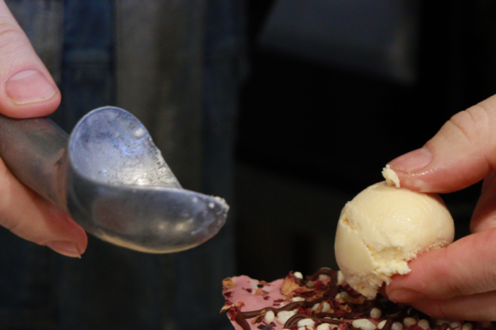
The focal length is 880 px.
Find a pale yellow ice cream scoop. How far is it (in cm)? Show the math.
Location: (388, 233)
Opposite edges: (340, 269), (438, 197)
Size in the image = √((438 − 340)² + (269 − 197)²) = 122 px
True size ≈ 4.3 cm
Depth = focal length × true size ÷ size in the image = 880 × 4.3 ÷ 122 = 31.0 cm
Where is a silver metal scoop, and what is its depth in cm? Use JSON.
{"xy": [102, 176], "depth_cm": 27.0}
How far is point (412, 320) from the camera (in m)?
0.311
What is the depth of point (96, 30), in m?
0.435
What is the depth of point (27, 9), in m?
0.424
